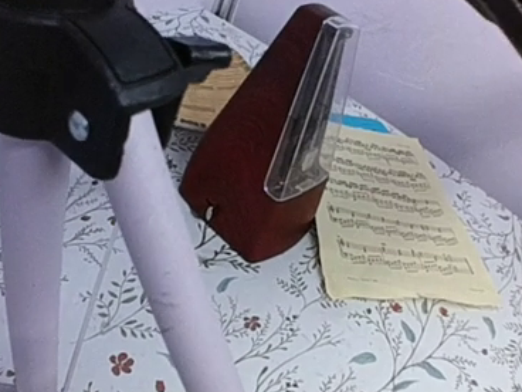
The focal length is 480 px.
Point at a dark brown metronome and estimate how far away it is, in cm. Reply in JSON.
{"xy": [257, 172], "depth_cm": 36.9}
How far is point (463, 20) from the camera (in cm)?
62.6
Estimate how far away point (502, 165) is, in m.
0.66
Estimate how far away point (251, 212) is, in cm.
38.1
